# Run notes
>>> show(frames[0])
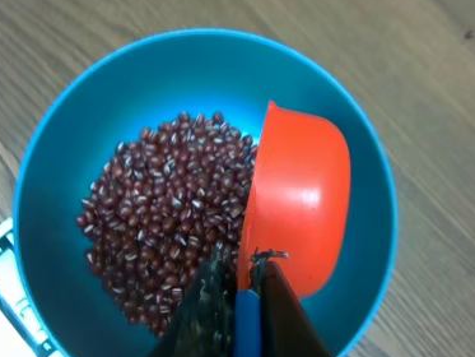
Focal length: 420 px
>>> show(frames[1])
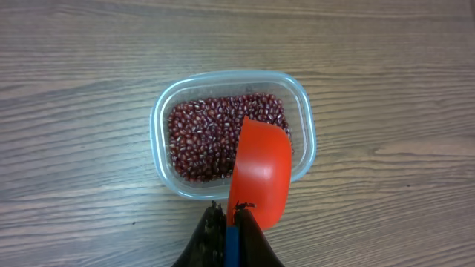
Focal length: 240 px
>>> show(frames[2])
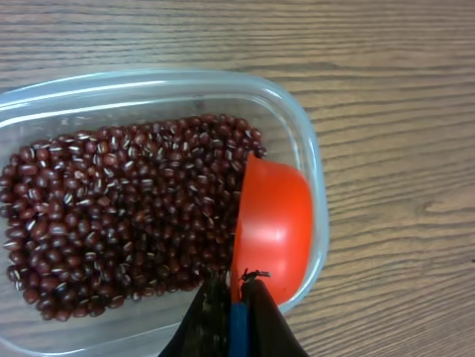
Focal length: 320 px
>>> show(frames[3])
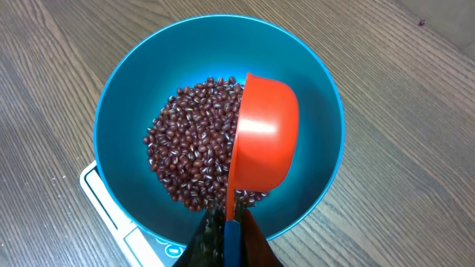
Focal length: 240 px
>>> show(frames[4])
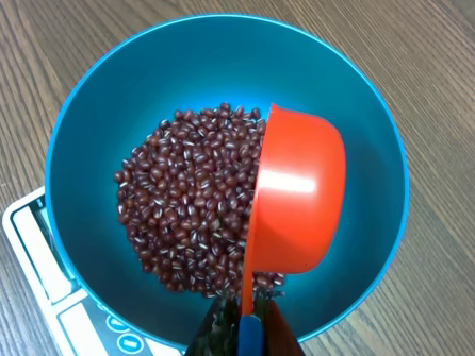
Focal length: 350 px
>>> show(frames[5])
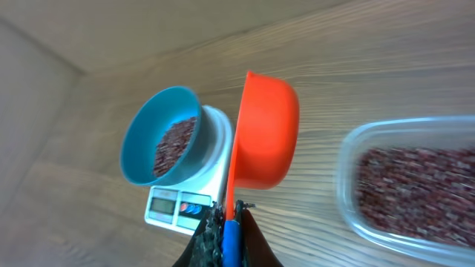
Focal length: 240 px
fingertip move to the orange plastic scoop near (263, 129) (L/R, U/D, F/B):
Right 13 millimetres, up 24 millimetres, forward 34 millimetres.
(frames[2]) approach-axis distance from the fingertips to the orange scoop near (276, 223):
26 millimetres.
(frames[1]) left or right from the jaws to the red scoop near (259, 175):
Right.
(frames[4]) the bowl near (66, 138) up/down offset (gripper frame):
Up 27 millimetres.
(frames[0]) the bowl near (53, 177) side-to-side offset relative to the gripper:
Left 92 millimetres.
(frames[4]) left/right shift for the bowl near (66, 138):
Left 87 millimetres.
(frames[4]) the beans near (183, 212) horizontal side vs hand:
Left.
